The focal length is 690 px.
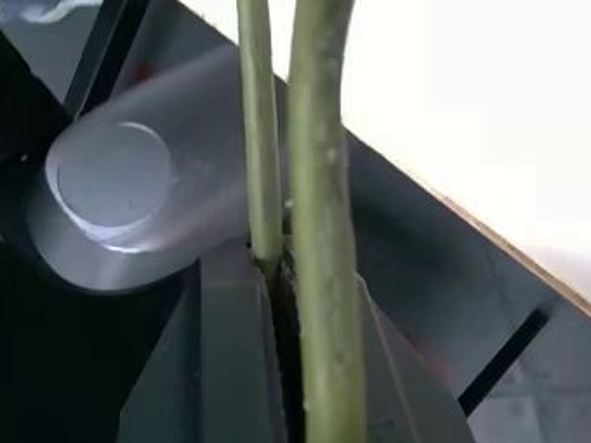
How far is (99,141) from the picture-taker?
32.5 centimetres

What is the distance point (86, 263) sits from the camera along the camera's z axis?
0.322 metres

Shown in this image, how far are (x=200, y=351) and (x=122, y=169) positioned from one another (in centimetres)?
26.6

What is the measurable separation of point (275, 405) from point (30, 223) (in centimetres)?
29.0

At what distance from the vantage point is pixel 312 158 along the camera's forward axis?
2.43 inches

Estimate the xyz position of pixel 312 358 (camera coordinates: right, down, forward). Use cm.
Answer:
(0.1, 1.3, 6.4)

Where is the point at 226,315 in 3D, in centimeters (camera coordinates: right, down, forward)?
(-0.7, 1.0, 7.4)

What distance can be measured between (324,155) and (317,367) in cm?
1.9

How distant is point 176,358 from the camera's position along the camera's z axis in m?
0.071

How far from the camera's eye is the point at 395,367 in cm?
7.3

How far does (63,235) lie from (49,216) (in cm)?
1.2

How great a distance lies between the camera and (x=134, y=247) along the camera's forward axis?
32.2cm

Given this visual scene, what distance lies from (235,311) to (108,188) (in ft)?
0.856

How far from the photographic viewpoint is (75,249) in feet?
1.051

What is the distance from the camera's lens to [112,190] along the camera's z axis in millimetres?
321

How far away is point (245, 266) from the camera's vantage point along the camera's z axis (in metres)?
0.083

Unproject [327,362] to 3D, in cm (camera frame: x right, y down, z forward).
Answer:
(0.3, 1.3, 6.3)
